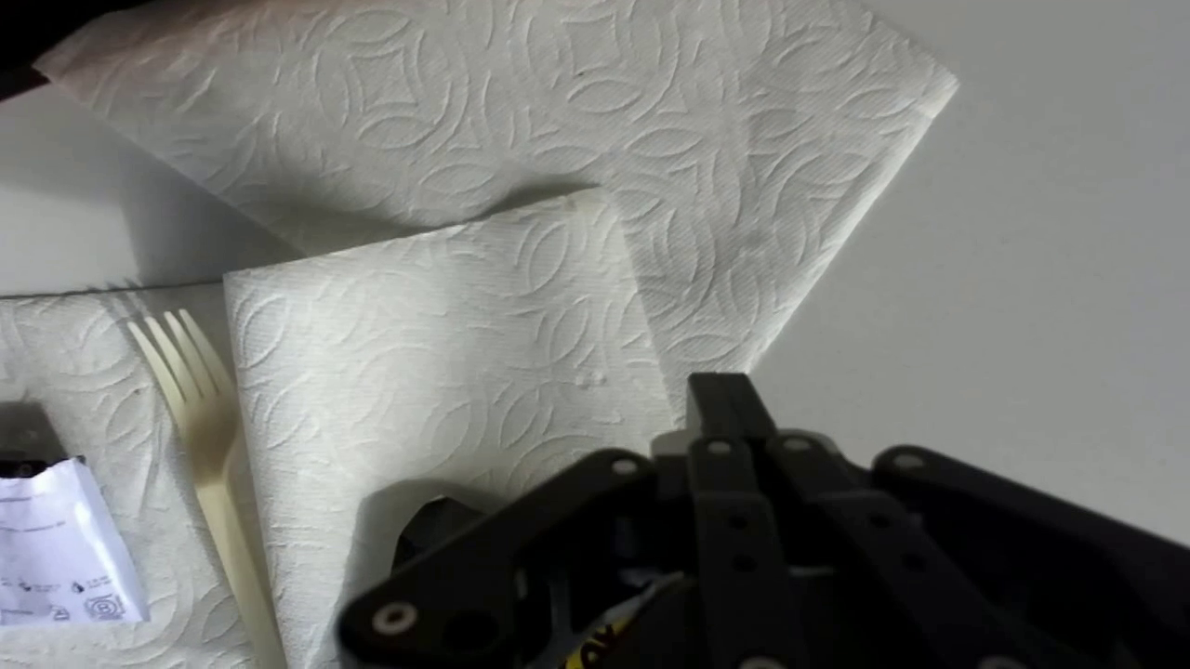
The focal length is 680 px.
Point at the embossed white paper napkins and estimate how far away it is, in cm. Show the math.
Pixel: (446, 343)
Edge pixels: (254, 477), (664, 381)
Apparent span = √((664 - 254)² + (477 - 381)²) = 421 px
Physical span ≈ 14.4 cm
Depth = focal length × physical span / apparent span = 680 × 14.4 / 421 = 23.3 cm
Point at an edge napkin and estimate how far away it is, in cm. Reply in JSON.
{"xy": [557, 131], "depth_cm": 24.3}
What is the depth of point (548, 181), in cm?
24.5
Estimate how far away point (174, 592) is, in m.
0.260
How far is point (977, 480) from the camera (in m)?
0.116
